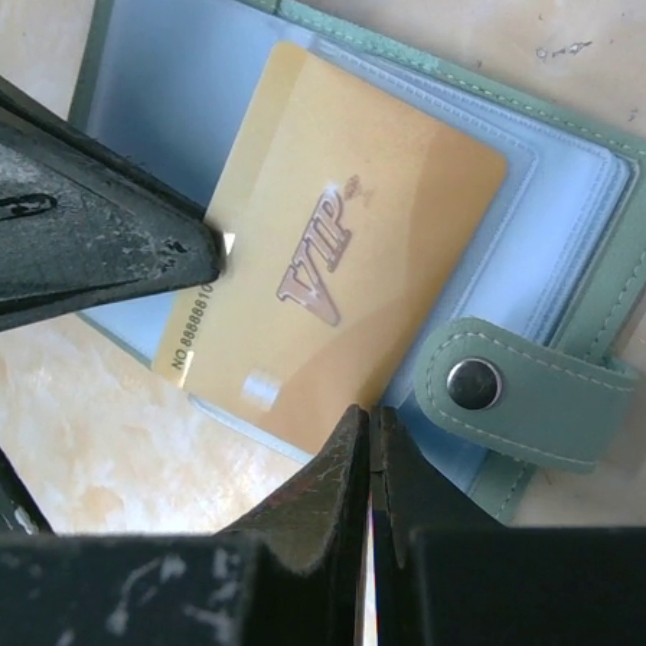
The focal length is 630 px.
Tip to tip, the gold card measures about 9 centimetres.
To grasp the gold card, the gripper must open about 6 centimetres.
